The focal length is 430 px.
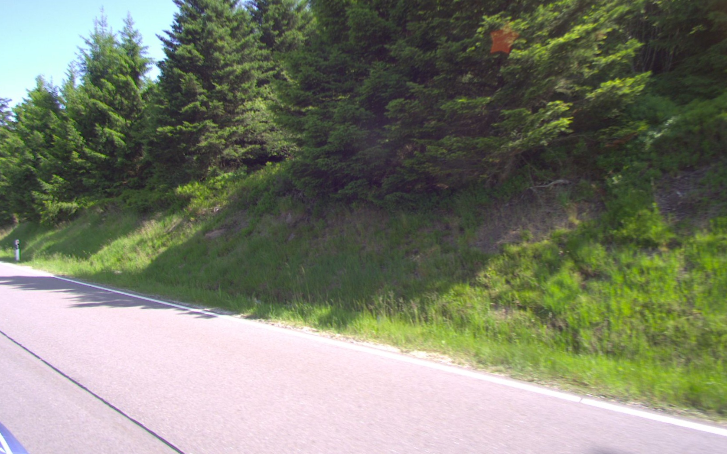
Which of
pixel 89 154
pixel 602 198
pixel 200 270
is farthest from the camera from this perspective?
pixel 89 154

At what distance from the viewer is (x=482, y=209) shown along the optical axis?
30.0ft

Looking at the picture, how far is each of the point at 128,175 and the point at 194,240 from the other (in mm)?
17423

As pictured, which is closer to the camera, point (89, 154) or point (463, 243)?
point (463, 243)

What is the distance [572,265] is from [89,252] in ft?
67.0

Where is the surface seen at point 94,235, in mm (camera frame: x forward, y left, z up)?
(21820, 14009, -420)

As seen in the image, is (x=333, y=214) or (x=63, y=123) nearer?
(x=333, y=214)

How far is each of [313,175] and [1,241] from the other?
40.6 metres

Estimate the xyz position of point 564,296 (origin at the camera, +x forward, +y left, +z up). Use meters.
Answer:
(6.66, -3.01, -1.01)

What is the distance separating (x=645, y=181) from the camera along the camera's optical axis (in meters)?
7.58

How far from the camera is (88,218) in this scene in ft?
83.1

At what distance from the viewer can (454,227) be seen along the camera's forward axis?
929 cm

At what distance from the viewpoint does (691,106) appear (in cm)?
845

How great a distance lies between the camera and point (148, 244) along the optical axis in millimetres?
17101

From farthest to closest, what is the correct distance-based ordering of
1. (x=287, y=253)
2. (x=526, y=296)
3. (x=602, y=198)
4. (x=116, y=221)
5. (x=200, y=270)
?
(x=116, y=221)
(x=200, y=270)
(x=287, y=253)
(x=602, y=198)
(x=526, y=296)

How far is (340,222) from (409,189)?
1.98 meters

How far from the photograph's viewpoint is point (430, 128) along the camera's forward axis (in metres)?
8.67

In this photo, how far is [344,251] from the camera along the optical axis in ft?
33.8

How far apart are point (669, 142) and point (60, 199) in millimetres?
32313

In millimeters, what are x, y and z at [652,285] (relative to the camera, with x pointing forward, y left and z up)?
(6216, -3995, -782)

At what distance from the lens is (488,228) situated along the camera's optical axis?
8.65m

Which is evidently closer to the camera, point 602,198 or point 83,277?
point 602,198

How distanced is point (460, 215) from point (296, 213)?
17.5 feet
